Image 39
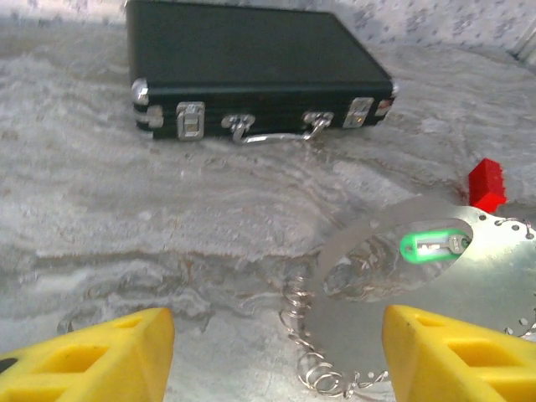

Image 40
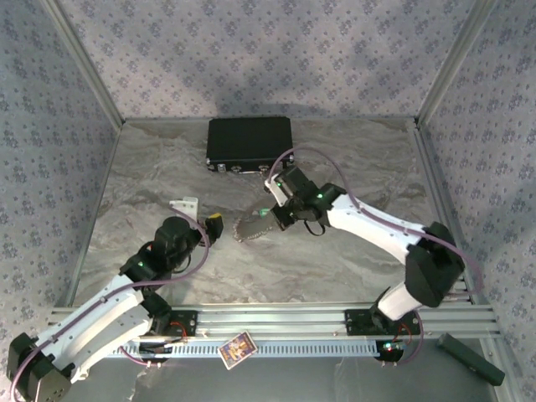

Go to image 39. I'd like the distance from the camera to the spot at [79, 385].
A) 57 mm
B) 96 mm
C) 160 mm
A

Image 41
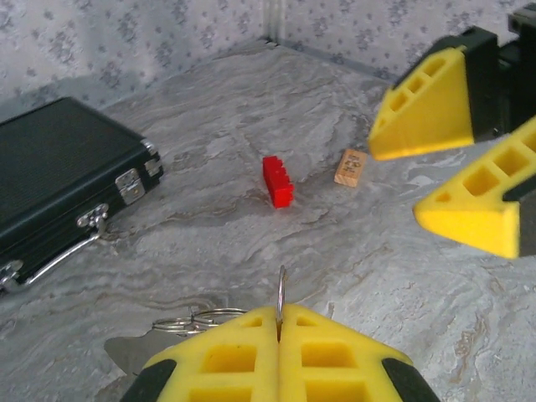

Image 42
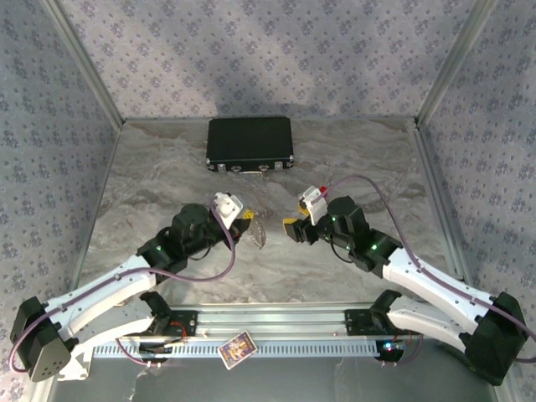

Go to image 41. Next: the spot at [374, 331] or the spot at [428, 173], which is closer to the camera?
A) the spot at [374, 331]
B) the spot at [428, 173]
A

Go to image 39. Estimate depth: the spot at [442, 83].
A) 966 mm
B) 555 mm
B

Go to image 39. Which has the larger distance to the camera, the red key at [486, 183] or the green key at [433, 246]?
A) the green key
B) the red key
B

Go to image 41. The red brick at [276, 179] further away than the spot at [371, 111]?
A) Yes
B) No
B

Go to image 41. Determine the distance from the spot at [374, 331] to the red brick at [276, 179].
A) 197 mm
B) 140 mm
A

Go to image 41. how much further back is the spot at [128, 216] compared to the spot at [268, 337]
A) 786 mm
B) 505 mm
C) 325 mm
C

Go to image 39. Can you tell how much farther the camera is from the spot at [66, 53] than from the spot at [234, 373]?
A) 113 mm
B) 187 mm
B

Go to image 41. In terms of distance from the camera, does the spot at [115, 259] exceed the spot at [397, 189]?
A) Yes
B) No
B

